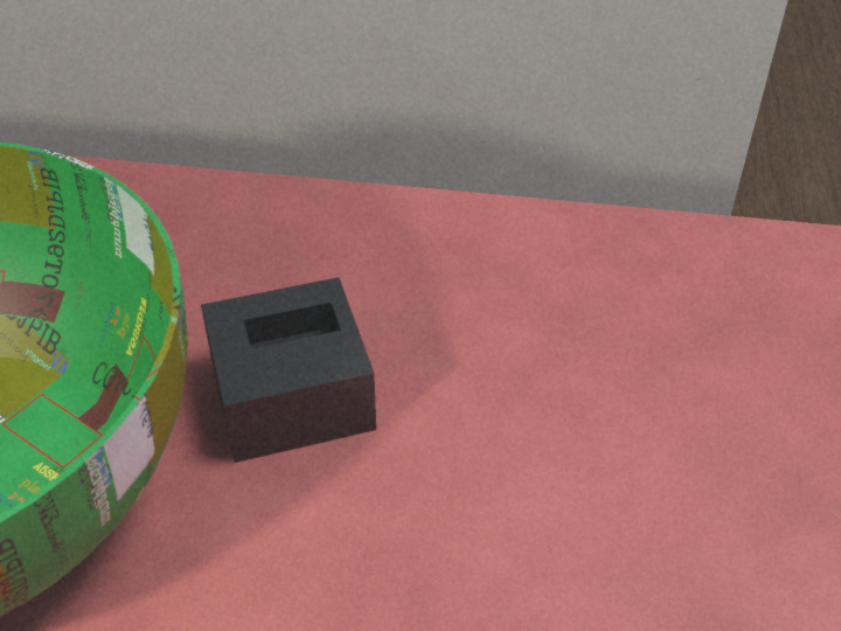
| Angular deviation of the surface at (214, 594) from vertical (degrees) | 90 |
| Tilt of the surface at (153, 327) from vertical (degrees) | 28 |
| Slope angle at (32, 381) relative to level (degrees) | 0 |
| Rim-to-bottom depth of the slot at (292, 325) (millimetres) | 16 |
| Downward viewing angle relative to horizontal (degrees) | 45 |
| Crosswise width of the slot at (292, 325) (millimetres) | 19 |
